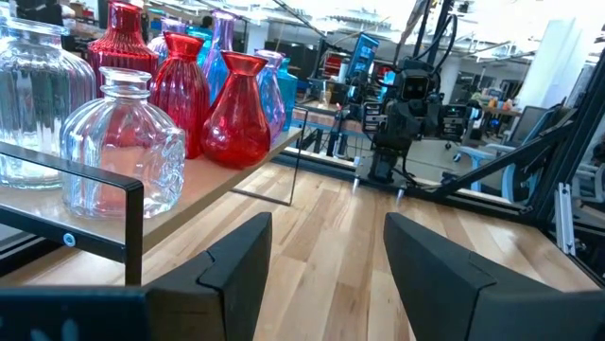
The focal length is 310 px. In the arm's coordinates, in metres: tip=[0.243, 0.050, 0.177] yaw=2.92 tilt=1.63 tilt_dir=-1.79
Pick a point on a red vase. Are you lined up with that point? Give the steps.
Red vase: at (236, 134)
Going straight down, the gripper lands: below the picture
Gap right in the picture ≈ -0.071 m
Gap up in the picture ≈ 0.177 m
Picture right, in the arm's axes = (cos(yaw), sin(yaw)) = (cos(2.92), sin(2.92)) = (-0.976, 0.220)
Picture up, in the arm's axes = (-sin(yaw), cos(yaw)) = (-0.220, -0.976)
Move = gap right × picture right + gap up × picture up = -0.071 × (-0.976, 0.220) + 0.177 × (-0.220, -0.976) = (0.030, -0.188) m
Target = tip + move = (0.243, 0.050) + (0.030, -0.188) = (0.273, -0.138) m
Distance to move = √(0.030² + (-0.188)²) = 0.190 m
Lined up (within 0.02 m)? 0.190 ≥ 0.02, so no
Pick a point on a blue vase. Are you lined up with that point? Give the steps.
Blue vase: at (286, 80)
Going straight down, the gripper lands: below the picture
Gap right in the picture ≈ -0.044 m
Gap up in the picture ≈ 0.382 m
Picture right, in the arm's axes = (cos(yaw), sin(yaw)) = (cos(2.92), sin(2.92)) = (-0.976, 0.220)
Picture up, in the arm's axes = (-sin(yaw), cos(yaw)) = (-0.220, -0.976)
Move = gap right × picture right + gap up × picture up = -0.044 × (-0.976, 0.220) + 0.382 × (-0.220, -0.976) = (-0.041, -0.383) m
Target = tip + move = (0.243, 0.050) + (-0.041, -0.383) = (0.202, -0.333) m
Distance to move = √((-0.041)² + (-0.383)²) = 0.385 m
Lined up (within 0.02 m)? 0.385 ≥ 0.02, so no
